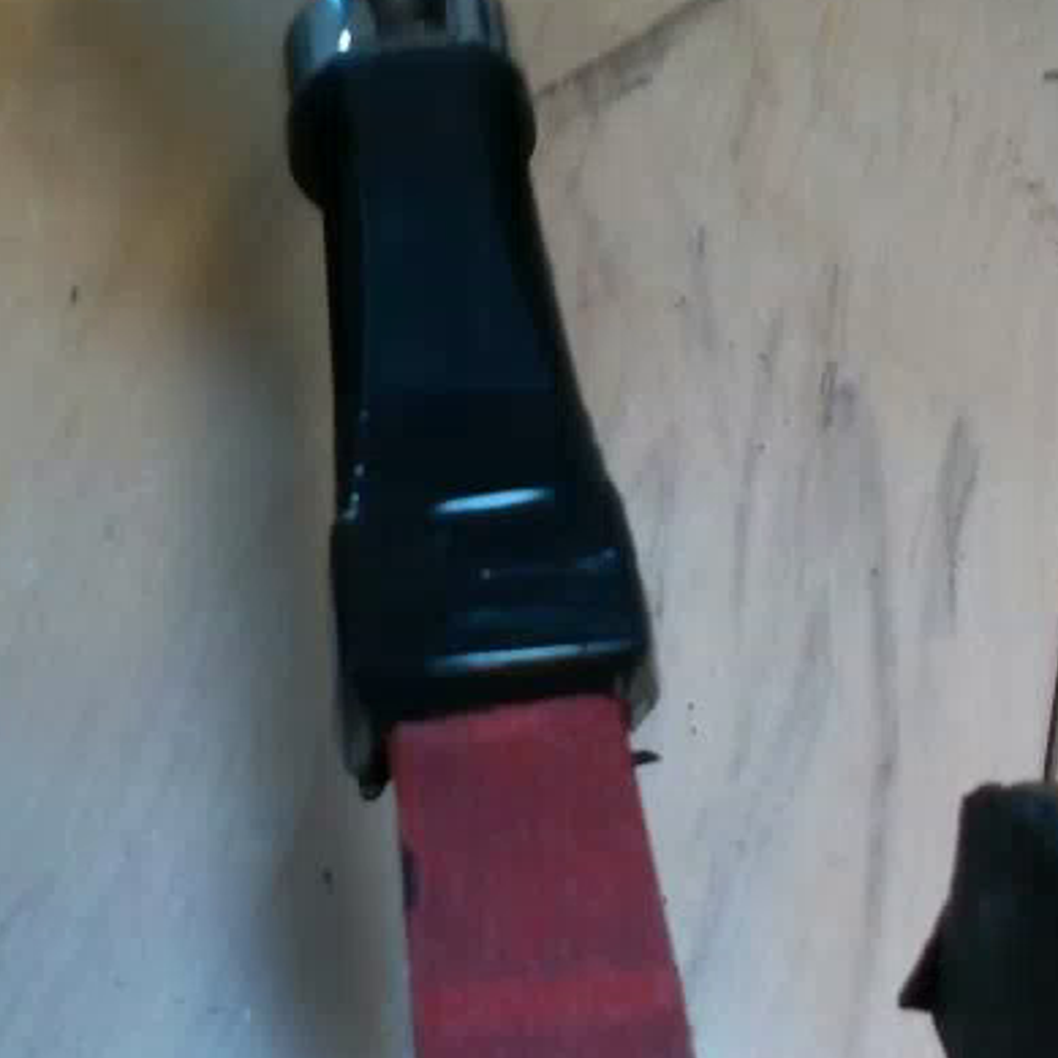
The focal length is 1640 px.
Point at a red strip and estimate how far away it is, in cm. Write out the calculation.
Pixel: (550, 1013)
Edges: (410, 960), (665, 935)
Size in pixels = √((665 − 410)² + (960 − 935)²) = 256 px
Physical size ≈ 1.8 cm
Depth = focal length × physical size ÷ size in pixels = 1640 × 1.8 ÷ 256 = 11.5 cm
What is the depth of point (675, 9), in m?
0.32
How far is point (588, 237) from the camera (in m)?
0.30
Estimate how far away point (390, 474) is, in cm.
13.7
